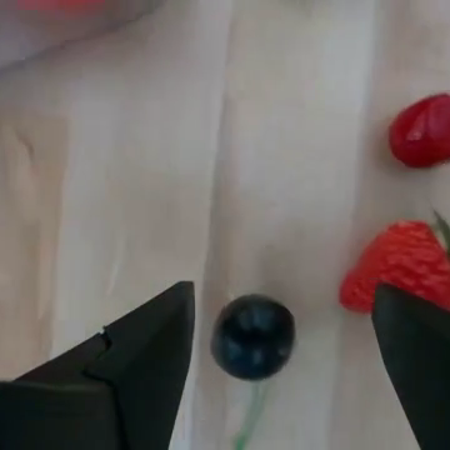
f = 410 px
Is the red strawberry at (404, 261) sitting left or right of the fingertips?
I'd say right.
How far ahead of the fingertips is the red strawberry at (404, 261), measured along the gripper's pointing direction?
Estimated 0.2 inches.
